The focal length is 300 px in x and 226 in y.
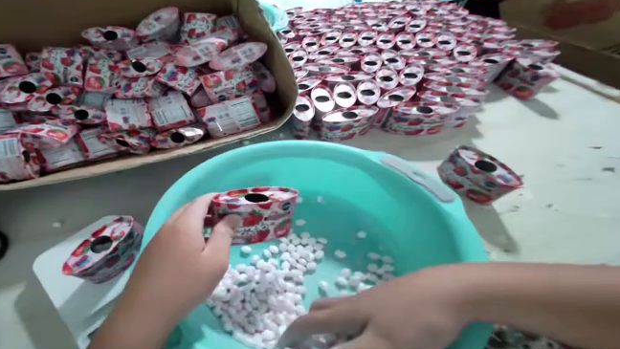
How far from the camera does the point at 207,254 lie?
238 mm

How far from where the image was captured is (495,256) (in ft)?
1.451

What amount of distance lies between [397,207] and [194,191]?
233mm

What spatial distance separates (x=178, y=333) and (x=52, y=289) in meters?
0.199

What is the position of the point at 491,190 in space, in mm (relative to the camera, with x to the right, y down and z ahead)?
(216, 22, 460)

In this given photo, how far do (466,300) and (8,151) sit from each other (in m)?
0.536

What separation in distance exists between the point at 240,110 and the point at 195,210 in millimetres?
247

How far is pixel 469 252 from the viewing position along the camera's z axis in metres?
0.323

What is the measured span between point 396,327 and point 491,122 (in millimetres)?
512

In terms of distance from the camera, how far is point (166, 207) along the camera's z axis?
1.023 feet

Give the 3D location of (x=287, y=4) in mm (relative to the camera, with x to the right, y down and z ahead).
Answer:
(-68, -693, 881)

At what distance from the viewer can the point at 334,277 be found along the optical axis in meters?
0.381

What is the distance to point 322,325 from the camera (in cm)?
27.4

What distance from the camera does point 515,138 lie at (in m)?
0.589

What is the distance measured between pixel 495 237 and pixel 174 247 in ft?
1.302

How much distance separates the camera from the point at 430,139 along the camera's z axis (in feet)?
1.848

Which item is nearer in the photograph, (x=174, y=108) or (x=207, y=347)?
(x=207, y=347)

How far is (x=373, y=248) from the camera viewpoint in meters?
0.417

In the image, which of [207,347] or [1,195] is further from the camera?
[1,195]

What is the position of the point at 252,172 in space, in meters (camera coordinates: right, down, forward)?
(-0.078, -0.004, 0.398)
